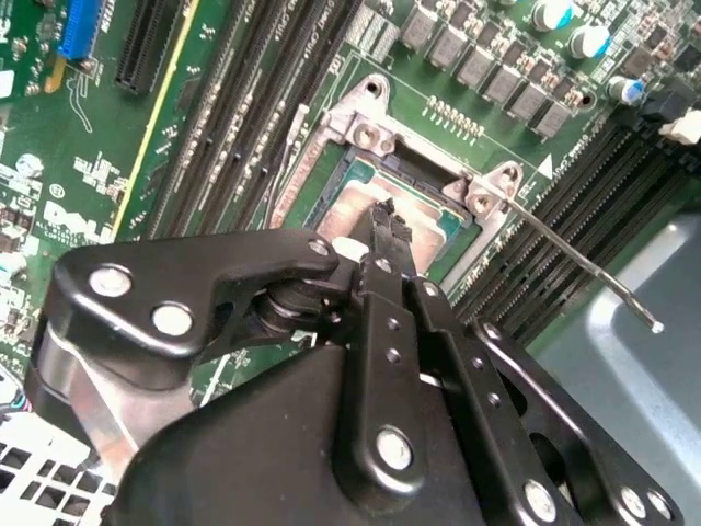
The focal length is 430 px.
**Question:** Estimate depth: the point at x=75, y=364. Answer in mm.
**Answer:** 66 millimeters

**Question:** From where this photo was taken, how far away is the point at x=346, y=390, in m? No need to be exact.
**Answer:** 0.07 meters

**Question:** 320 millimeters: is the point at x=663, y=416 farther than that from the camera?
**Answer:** no

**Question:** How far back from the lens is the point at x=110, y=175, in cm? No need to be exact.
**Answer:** 15 centimeters

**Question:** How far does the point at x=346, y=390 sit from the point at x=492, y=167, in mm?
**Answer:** 107 millimeters

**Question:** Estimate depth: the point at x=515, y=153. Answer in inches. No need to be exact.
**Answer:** 6 inches

